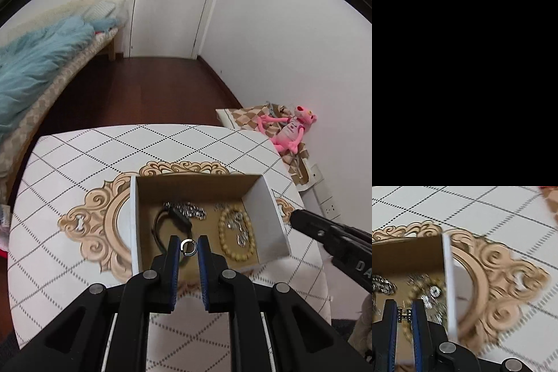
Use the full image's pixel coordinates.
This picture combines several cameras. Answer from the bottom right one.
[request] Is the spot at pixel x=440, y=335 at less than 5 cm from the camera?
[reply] no
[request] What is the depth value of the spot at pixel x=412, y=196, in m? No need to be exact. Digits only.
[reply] 0.32
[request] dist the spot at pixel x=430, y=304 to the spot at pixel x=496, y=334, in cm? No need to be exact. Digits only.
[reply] 8
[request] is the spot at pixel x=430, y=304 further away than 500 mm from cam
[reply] no
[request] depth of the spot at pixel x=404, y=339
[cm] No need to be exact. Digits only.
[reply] 24
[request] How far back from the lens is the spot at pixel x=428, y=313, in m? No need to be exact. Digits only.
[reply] 0.24
